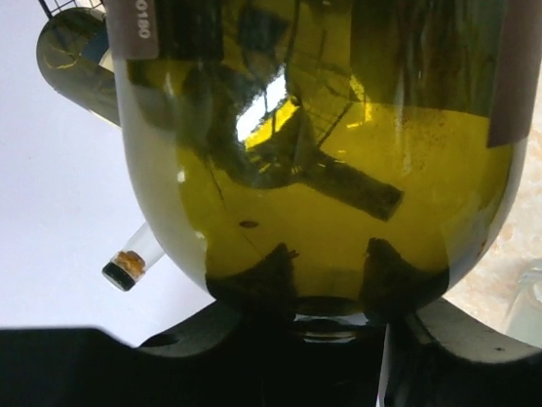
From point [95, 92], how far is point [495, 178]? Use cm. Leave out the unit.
30.0
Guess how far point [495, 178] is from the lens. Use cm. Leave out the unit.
7.7
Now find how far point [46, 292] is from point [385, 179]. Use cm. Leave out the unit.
60.8
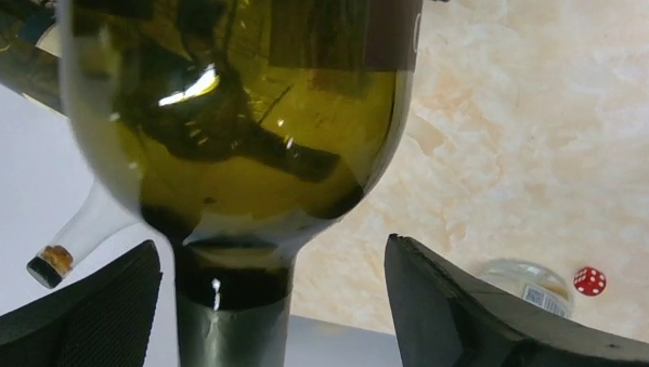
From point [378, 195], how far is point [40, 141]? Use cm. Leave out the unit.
44.4
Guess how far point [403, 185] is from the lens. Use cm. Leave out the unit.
46.3
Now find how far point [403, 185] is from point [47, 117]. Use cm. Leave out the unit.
47.1
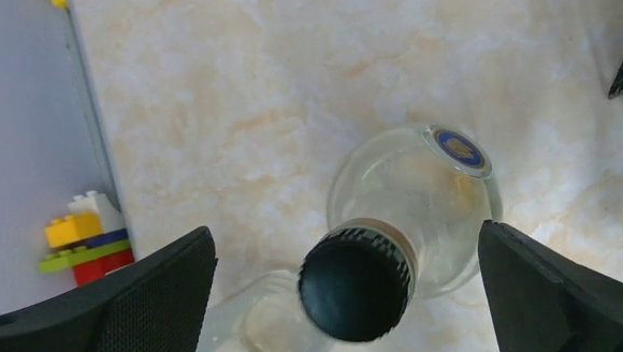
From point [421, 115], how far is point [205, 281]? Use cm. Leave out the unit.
25.2
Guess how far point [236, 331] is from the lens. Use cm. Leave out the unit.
40.1
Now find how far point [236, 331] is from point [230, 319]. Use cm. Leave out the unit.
1.5
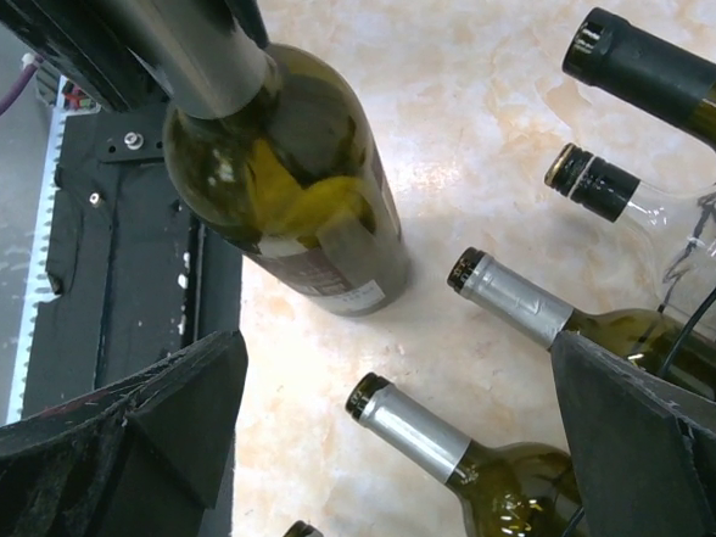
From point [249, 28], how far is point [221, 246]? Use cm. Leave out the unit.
29.5
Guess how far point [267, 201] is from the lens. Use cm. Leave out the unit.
18.0
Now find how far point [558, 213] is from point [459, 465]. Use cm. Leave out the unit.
18.5
